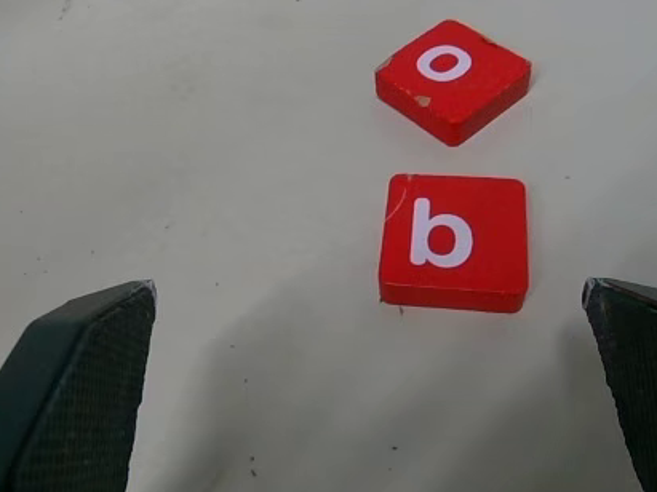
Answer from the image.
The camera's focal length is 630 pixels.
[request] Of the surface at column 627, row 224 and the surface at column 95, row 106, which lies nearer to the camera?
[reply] the surface at column 627, row 224
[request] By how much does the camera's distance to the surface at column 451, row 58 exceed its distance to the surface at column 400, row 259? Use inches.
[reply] ~1.3 inches
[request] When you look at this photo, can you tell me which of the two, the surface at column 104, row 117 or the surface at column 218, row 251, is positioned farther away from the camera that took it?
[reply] the surface at column 104, row 117
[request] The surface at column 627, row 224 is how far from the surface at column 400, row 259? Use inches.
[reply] ~1.9 inches
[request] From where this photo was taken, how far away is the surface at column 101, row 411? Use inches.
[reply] ~3.0 inches
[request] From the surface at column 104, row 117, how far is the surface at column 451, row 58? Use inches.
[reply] ~3.7 inches
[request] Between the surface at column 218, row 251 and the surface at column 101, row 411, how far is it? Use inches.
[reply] ~2.8 inches
